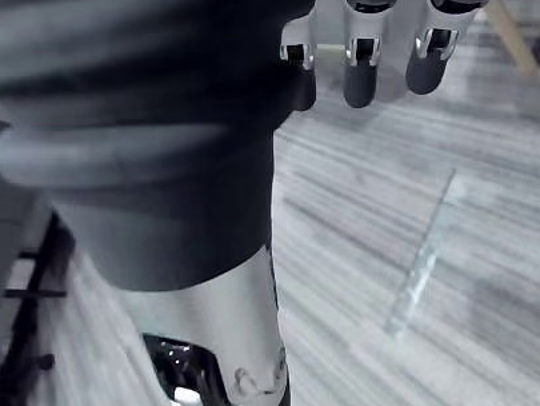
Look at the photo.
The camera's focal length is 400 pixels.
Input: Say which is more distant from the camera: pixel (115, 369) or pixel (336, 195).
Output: pixel (115, 369)
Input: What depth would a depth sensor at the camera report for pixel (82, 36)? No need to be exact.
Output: around 0.05 m
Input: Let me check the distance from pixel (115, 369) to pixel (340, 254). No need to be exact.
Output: around 1.12 m
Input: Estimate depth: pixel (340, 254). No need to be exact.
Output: around 0.83 m
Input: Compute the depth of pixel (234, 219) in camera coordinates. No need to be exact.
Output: around 0.07 m
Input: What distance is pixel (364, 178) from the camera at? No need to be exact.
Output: around 0.81 m
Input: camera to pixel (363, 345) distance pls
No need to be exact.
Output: around 0.75 m
